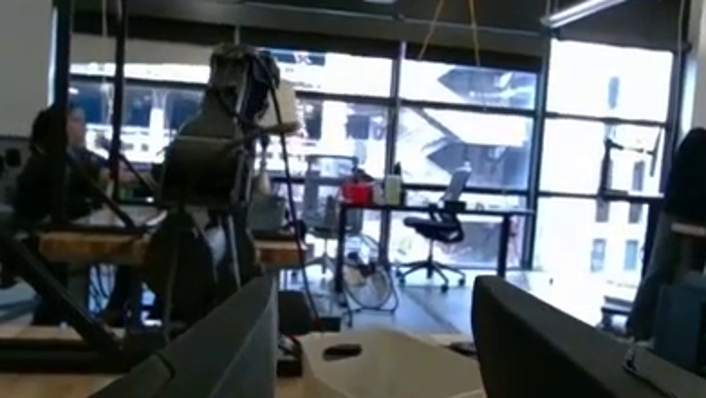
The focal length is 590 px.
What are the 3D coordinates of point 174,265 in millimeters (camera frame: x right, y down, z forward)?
(-146, 54, 474)

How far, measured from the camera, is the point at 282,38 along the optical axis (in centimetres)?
478.0

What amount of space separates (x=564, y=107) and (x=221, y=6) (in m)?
2.90

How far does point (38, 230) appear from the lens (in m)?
1.80

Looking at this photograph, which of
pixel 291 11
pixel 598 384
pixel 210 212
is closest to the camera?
pixel 598 384

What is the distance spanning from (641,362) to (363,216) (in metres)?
4.67

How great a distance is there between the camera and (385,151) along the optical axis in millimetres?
4876

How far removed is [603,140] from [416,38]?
5.731 feet

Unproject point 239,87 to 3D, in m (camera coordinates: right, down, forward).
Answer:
(-0.119, -0.116, 0.614)

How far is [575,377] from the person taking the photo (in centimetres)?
7.6

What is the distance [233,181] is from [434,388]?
0.32 meters

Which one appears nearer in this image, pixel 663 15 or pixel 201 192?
pixel 201 192

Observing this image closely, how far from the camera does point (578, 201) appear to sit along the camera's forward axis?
4.86 metres

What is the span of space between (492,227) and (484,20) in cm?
168.0

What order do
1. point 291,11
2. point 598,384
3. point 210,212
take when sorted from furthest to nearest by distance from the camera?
point 291,11 → point 210,212 → point 598,384

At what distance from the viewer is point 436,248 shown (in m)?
4.86

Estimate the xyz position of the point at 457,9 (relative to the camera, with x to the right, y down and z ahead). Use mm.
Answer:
(849, -1536, 4830)

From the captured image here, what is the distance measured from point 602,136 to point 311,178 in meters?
2.40

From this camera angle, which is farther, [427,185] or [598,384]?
[427,185]

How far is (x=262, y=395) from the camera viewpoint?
3.45 inches

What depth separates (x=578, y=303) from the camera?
4269 millimetres

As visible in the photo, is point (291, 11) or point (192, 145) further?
point (291, 11)

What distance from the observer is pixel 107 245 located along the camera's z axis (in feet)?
5.60
